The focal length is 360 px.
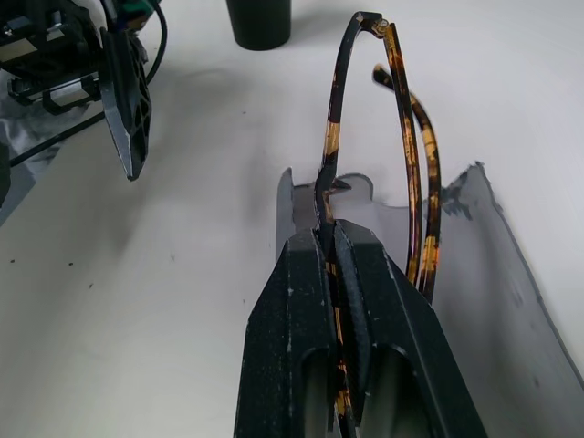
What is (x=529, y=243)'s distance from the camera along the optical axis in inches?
7.92

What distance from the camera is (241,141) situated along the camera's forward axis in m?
0.275

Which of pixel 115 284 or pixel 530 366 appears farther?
pixel 115 284

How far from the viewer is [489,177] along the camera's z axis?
0.234 meters

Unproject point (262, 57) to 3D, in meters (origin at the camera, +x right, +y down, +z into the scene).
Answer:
(-0.024, -0.162, 0.356)

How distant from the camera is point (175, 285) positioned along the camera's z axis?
20.3 centimetres

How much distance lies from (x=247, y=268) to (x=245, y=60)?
0.784ft

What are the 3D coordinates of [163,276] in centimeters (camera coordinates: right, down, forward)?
(-7.1, 3.4, 20.7)

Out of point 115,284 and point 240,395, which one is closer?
point 240,395

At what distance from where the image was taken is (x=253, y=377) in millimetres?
57

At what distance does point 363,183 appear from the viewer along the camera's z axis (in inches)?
9.15

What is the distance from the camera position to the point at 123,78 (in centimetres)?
16.0

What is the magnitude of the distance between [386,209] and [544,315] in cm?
9.7

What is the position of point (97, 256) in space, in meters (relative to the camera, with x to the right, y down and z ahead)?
(-0.117, 0.023, 0.220)

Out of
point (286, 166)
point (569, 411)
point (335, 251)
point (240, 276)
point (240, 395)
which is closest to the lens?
point (240, 395)

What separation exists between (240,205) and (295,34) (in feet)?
0.786

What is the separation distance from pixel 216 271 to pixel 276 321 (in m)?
0.147

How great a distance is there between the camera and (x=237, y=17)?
0.338 metres

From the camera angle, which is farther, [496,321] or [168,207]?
[168,207]

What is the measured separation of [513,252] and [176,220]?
0.202 m

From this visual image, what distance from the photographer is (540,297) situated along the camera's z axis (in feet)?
0.584

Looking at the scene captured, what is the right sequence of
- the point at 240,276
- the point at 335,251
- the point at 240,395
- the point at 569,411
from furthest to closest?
the point at 240,276 > the point at 569,411 > the point at 335,251 > the point at 240,395

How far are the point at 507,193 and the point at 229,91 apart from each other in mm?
235
